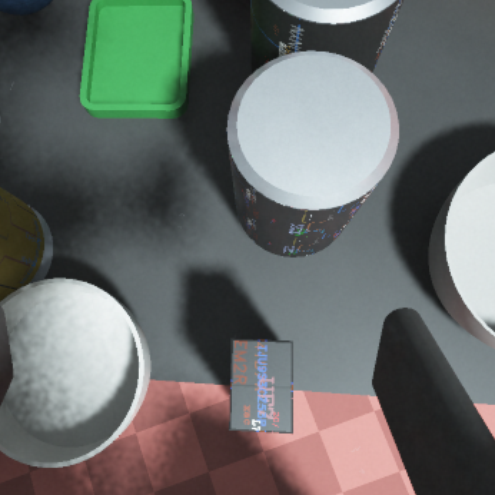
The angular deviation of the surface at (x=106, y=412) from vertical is 90 deg.
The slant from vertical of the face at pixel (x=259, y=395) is 90 deg.
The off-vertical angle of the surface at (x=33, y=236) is 0 deg.
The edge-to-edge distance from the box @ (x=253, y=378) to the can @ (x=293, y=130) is 4.8 centimetres.
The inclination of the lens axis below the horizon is 80 deg.
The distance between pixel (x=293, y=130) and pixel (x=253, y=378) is 9.9 centimetres.
